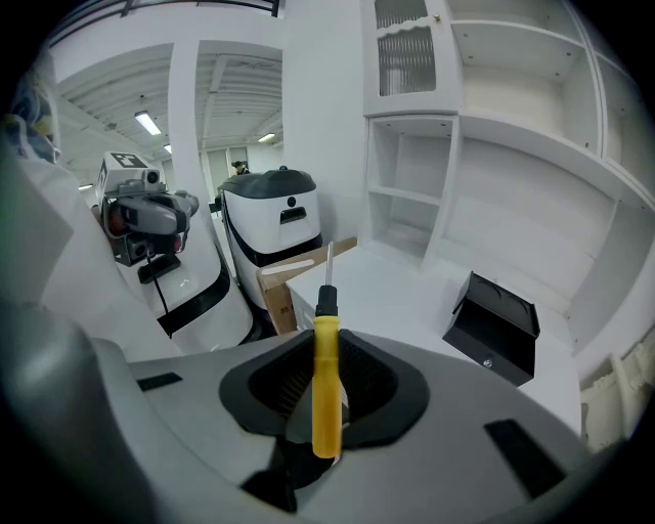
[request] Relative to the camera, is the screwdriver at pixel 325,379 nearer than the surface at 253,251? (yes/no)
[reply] Yes.
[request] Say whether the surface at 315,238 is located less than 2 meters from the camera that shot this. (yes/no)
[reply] Yes.
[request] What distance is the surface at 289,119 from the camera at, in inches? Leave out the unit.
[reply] 40.8
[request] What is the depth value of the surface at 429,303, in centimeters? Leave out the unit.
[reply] 38.6
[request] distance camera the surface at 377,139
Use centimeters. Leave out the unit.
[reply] 44.6
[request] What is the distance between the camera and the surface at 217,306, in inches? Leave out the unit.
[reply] 23.9
